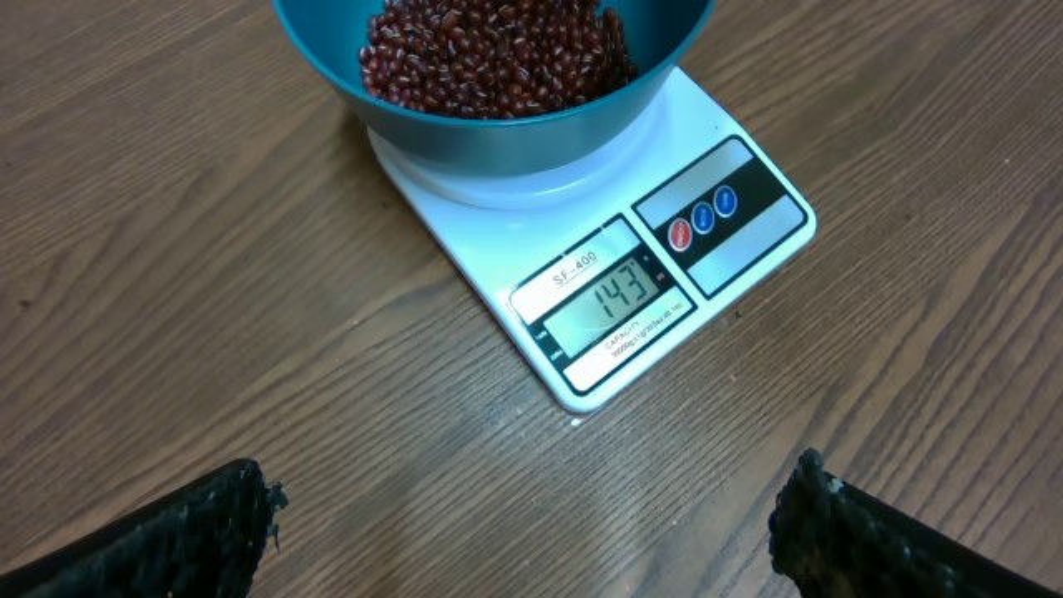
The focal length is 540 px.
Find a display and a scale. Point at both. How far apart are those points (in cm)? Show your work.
Display: at (622, 291), depth ≈ 24.0 cm
Scale: at (607, 248), depth ≈ 24.4 cm
Offset across the image ≈ 2.0 cm
Depth offset = 24.4 − 24.0 = 0.4 cm
Straight-line distance = √(offset across the image² + depth offset²) = √(2.0² + 0.4²) = 2.0 cm
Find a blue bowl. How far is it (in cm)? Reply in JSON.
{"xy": [522, 147], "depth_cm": 18.8}
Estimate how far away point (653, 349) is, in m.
0.234
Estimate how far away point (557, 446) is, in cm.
23.5
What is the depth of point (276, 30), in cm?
31.3
